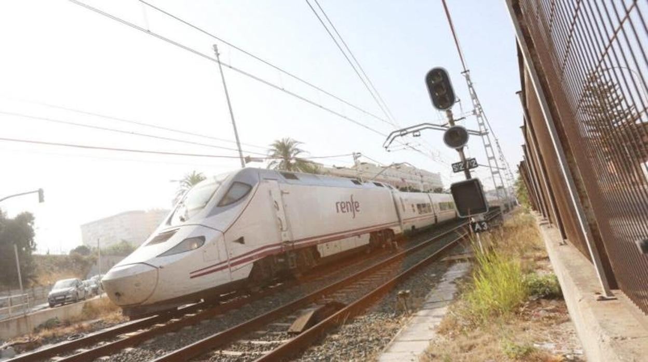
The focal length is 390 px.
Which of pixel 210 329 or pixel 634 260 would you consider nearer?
pixel 634 260

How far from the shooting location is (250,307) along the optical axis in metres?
8.12

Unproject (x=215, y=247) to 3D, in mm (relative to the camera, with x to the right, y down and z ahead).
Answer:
(-2175, 1341, 7844)

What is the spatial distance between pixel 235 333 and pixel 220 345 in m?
0.36

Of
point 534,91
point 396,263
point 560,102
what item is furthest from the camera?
point 396,263

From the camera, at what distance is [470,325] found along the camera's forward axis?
15.0ft

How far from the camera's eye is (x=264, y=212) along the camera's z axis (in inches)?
370

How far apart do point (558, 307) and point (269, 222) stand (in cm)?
644

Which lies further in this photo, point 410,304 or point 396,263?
point 396,263

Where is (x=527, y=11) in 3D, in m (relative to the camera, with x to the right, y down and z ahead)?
(1.29, -1.08, 2.48)

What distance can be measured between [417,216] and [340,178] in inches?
381

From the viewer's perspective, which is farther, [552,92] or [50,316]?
[50,316]

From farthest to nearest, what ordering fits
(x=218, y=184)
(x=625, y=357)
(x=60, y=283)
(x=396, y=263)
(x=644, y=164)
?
(x=60, y=283), (x=396, y=263), (x=218, y=184), (x=625, y=357), (x=644, y=164)

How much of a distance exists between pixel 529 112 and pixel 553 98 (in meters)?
2.64

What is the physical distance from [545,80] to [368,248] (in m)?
13.9

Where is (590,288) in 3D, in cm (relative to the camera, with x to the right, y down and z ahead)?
(186, 75, 272)

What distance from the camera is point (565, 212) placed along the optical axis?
4.66m

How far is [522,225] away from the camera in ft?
51.3

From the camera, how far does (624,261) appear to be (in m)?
2.04

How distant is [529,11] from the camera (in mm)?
2398

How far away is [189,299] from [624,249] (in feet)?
22.9

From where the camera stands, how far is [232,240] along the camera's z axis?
830cm

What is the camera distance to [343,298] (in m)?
7.96
